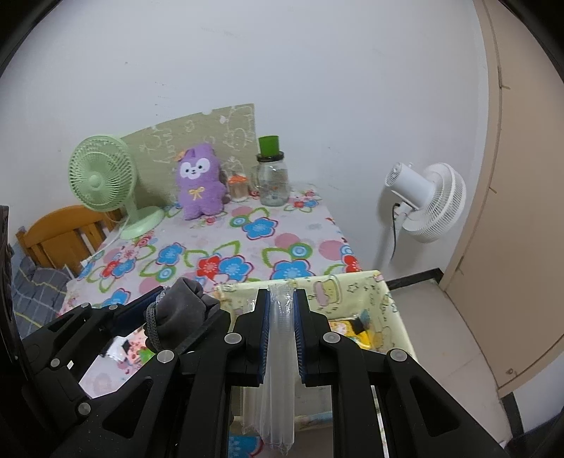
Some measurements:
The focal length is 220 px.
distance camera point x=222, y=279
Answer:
38.6 centimetres
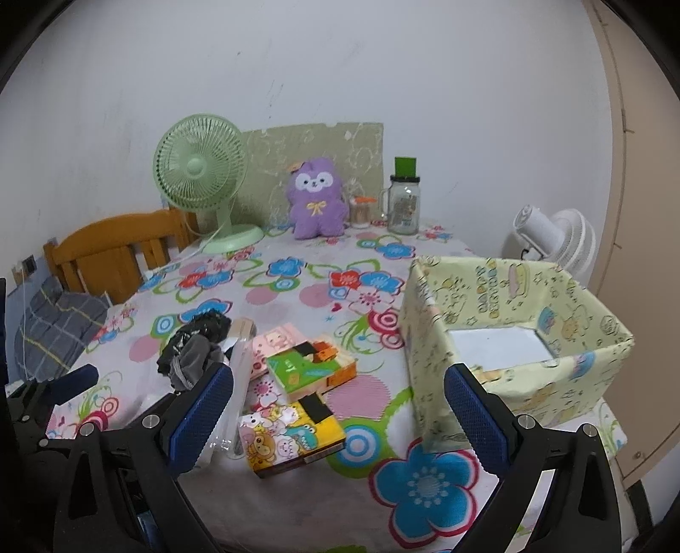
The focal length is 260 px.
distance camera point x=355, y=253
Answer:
51.8 centimetres
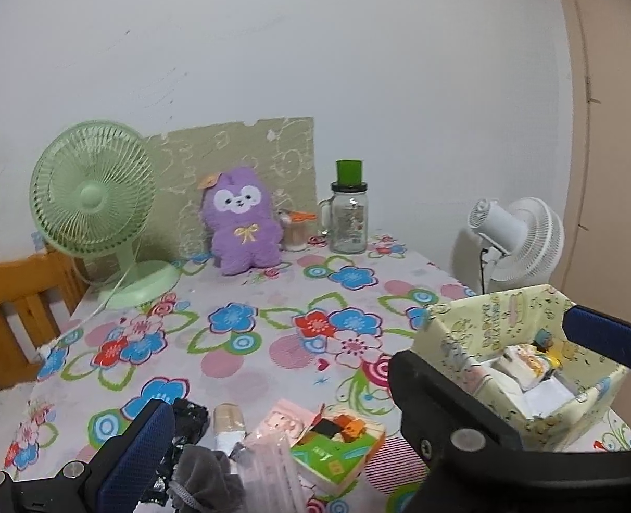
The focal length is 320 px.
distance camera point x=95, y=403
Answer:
28.4 centimetres
